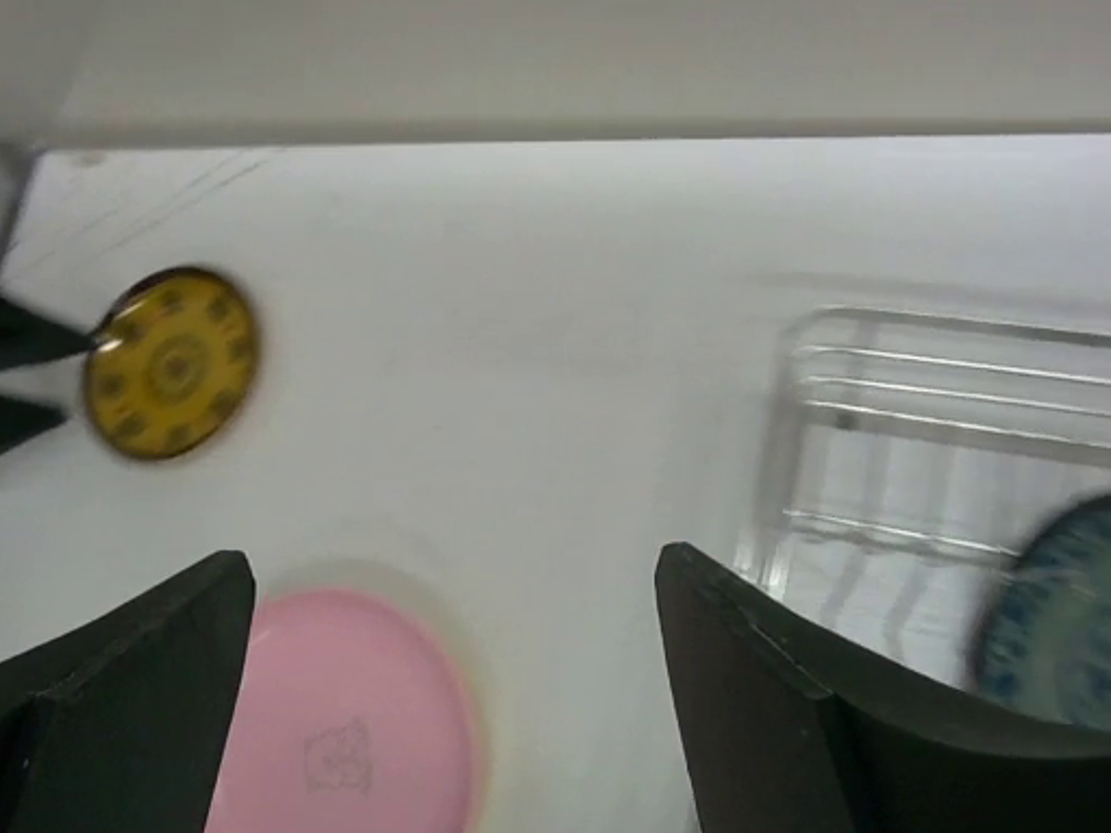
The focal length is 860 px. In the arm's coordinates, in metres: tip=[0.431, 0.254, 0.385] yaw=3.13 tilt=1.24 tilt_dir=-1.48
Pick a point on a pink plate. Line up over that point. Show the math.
Pink plate: pixel (344, 794)
Where the gripper would land: (667, 702)
Error right in the picture ≈ -0.184 m
Error up in the picture ≈ -0.047 m
Picture right, in the arm's axes = (cos(yaw), sin(yaw)) = (cos(3.13), sin(3.13)) = (-1.000, 0.012)
Picture up, in the arm's axes = (-sin(yaw), cos(yaw)) = (-0.012, -1.000)
Move = error right × picture right + error up × picture up = -0.184 × (-1.000, 0.012) + (-0.047) × (-0.012, -1.000) = (0.185, 0.045) m
New position = tip + move = (0.431, 0.254) + (0.185, 0.045) = (0.616, 0.299) m
Distance to move = √(0.185² + 0.045²) = 0.190 m
Lined up before the move (within 0.02 m)? 0.190 ≥ 0.02, so no
